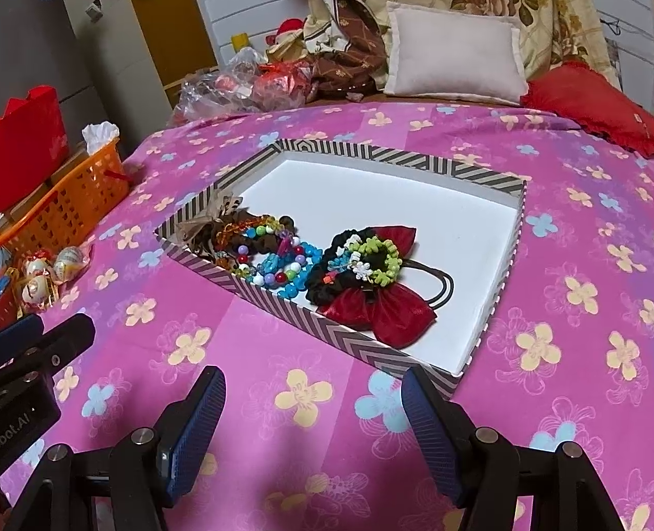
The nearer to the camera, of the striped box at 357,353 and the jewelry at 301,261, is the striped box.
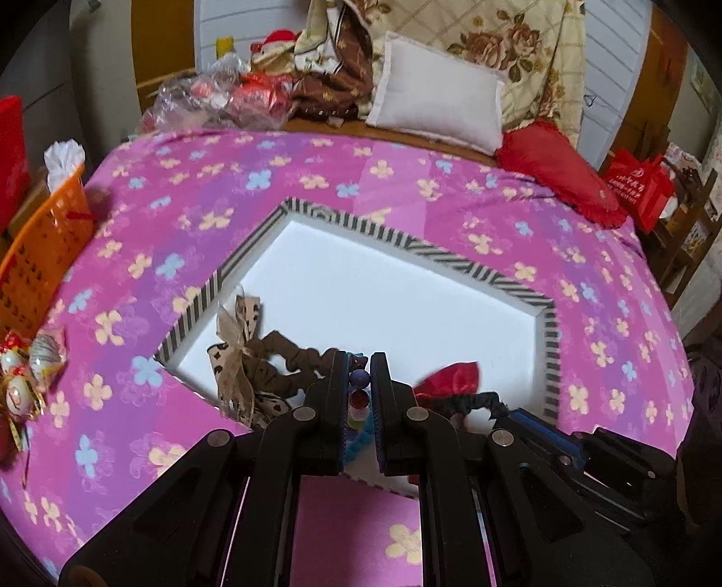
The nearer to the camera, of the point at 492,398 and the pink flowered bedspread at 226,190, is the point at 492,398.
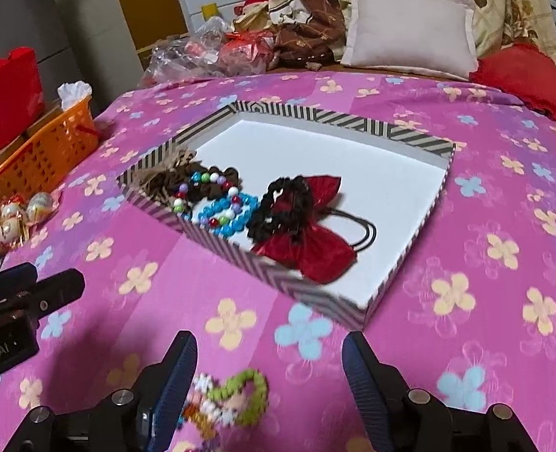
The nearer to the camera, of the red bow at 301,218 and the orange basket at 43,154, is the red bow.
